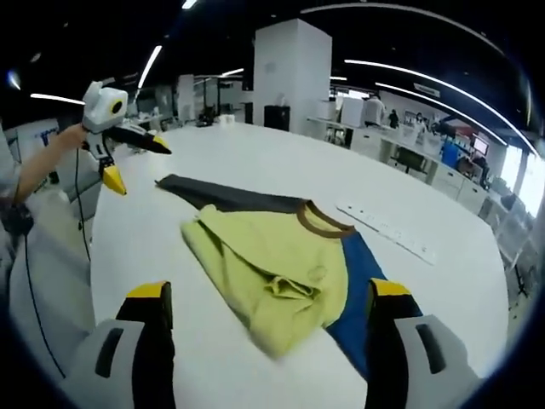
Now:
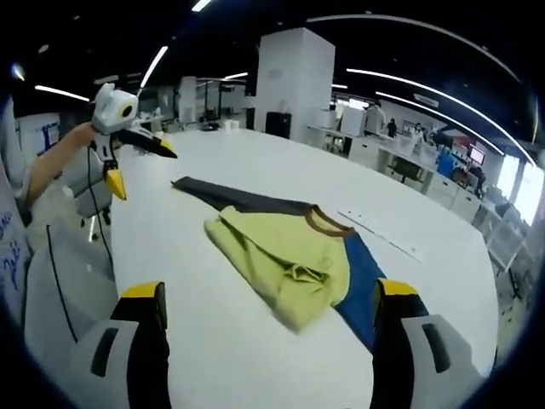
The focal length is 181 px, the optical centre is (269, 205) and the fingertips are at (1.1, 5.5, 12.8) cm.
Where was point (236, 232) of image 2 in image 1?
[213, 235]
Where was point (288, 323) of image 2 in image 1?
[265, 348]
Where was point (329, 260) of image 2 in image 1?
[323, 268]
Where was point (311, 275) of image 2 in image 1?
[297, 290]
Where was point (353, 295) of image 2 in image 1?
[351, 311]
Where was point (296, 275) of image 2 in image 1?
[278, 290]
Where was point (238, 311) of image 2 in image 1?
[208, 330]
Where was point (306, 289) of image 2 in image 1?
[290, 307]
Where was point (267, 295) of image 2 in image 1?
[242, 313]
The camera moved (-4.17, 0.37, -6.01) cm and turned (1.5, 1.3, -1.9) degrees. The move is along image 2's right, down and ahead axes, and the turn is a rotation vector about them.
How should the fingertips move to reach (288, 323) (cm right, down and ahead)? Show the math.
Match in image 1: (265, 348)
Lens distortion: too large to triangulate
Depth by eye ≈ 22.4 cm
Right of the camera ≈ 2.8 cm
Down from the camera ≈ 17.4 cm
From the fingertips = (right, down, depth) − fingertips = (2.8, 17.4, 22.4) − (1.1, 5.5, 12.8) = (1.7, 11.9, 9.6) cm
Between the fingers? no
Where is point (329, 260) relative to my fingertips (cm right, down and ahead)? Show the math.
Match in image 1: (323, 268)
Lens distortion: small
Without the rotation = (323, 268) rotated by (-1.5, -1.3, 1.9) degrees = (317, 275)
Shift in y = 275 − 260 = 15 px
Pixels from centre = 275 − 205 = 70 px
Depth = (focal length × move down − pixels from centre × move ahead) / shift = (181 × 0.37 − 70 × (-6.01)) / 15 = (66.97 − (-420.7)) / 15 = 487.67 / 15 = 32.5 cm
Right of the camera ≈ 11.6 cm
Down from the camera ≈ 10.7 cm
From the fingertips = (right, down, depth) − fingertips = (11.6, 10.7, 32.5) − (1.1, 5.5, 12.8) = (10.5, 5.2, 19.7) cm
Between the fingers? no
